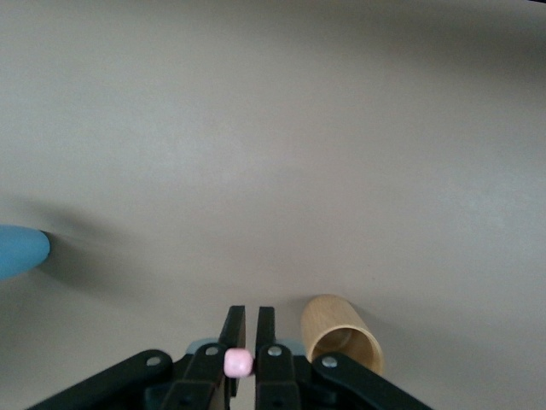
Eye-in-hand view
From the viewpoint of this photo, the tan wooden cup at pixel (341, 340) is 17.7in away.
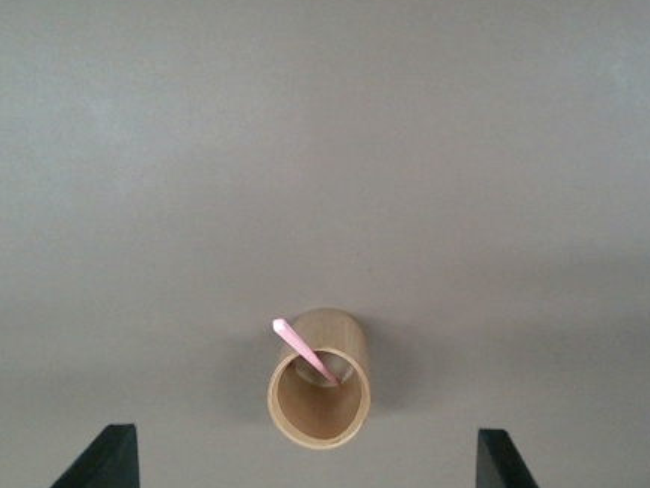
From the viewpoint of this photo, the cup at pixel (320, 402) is 20.8in away.
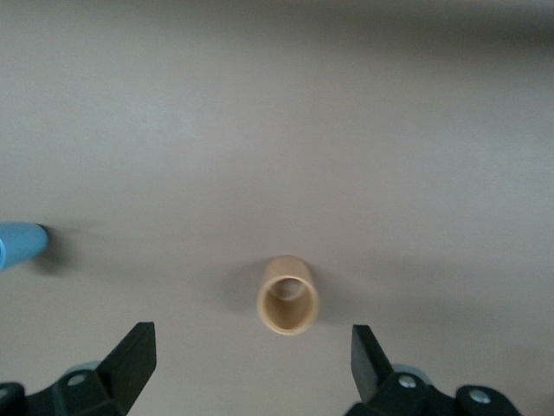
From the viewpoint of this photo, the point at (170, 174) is 22.3in away.
